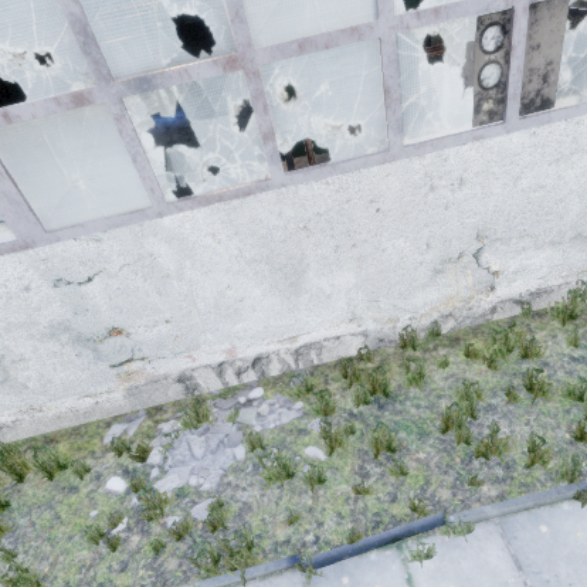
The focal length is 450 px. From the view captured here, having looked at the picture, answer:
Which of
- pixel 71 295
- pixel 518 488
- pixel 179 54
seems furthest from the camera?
pixel 179 54

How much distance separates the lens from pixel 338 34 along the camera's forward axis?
14.4 feet

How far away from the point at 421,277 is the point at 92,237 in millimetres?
3963

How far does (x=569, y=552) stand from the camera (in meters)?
3.83

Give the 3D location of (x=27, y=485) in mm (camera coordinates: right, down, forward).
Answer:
(-3464, 2548, 6030)

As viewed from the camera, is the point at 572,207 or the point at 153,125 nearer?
the point at 572,207

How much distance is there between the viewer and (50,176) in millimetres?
9734

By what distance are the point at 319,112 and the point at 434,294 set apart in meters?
12.4

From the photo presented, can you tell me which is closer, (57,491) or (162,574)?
(162,574)

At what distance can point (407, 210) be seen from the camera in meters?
5.40

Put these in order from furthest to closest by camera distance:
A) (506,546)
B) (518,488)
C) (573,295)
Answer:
1. (573,295)
2. (518,488)
3. (506,546)

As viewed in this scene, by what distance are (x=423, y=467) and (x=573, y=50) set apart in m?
9.01

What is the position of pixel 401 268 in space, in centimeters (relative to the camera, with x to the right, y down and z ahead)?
(142, -30, 584)

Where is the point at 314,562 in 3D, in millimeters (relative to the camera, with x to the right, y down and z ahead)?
(205, 2637, 4202)

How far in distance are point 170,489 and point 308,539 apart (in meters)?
1.85

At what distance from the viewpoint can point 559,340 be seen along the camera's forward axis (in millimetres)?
5921

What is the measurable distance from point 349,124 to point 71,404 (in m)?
12.0

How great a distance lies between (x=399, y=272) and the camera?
19.3ft

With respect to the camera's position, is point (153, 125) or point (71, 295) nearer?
point (71, 295)

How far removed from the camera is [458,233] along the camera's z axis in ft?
18.5

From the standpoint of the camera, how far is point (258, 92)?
4.61 meters

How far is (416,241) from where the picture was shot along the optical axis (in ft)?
18.5

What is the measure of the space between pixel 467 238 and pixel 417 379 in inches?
74.8
